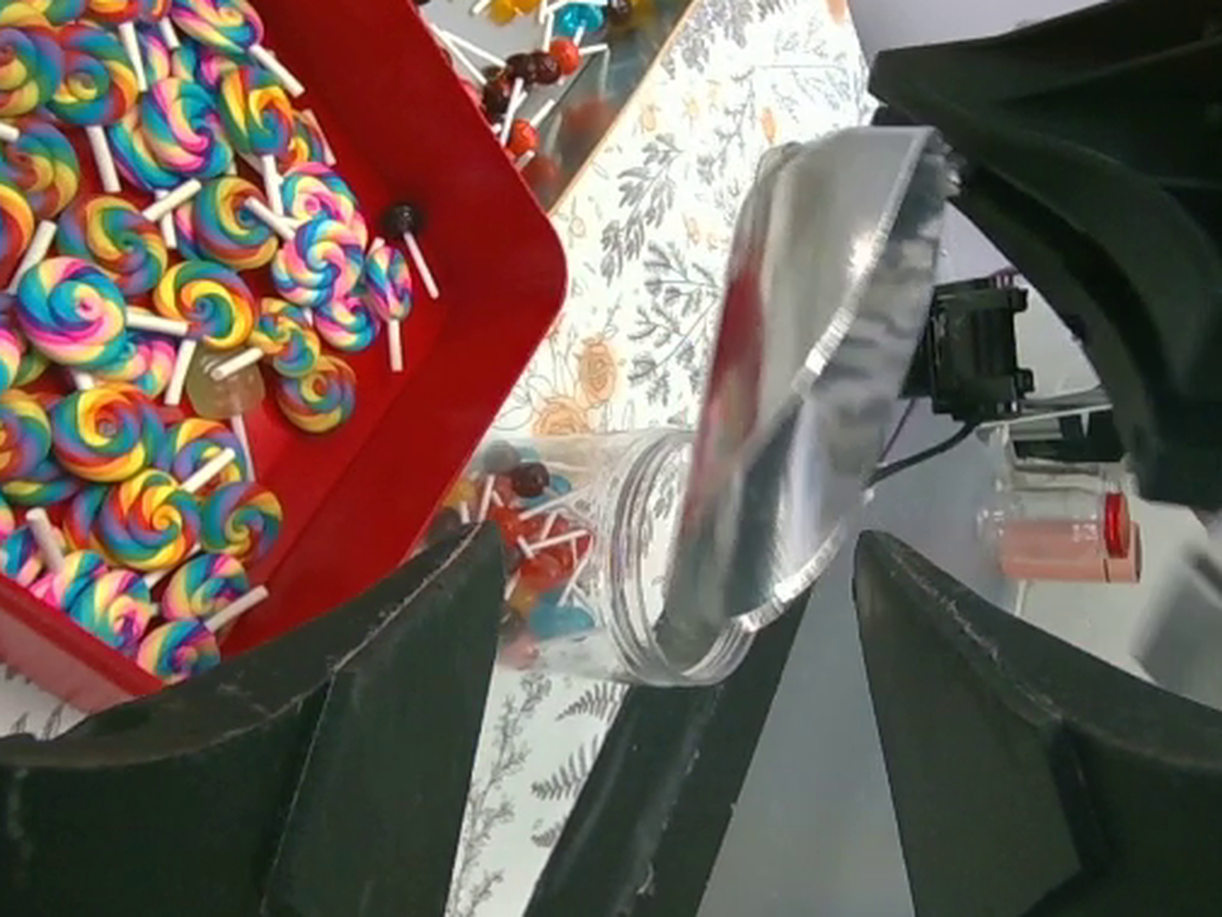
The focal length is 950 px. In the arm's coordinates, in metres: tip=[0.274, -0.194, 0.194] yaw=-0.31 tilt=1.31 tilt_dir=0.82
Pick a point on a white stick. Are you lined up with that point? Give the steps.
White stick: at (39, 243)
Where the gripper would land if it went straight down: (128, 564)
Gap right in the image ≈ -0.028 m
Gap up in the image ≈ 0.076 m
Image right, in the arm's axes = (cos(yaw), sin(yaw)) = (cos(-0.31), sin(-0.31)) = (0.952, -0.305)
Image up, in the arm's axes = (-sin(yaw), cos(yaw)) = (0.305, 0.952)
Move = gap right · image right + gap up · image up = -0.028 · (0.952, -0.305) + 0.076 · (0.305, 0.952) = (-0.003, 0.081) m
Goal = tip + move = (0.274, -0.194) + (-0.003, 0.081) = (0.271, -0.113) m
Length of the move = √((-0.003)² + 0.081²) = 0.081 m
Lined up (within 0.02 m)? 0.081 ≥ 0.02, so no
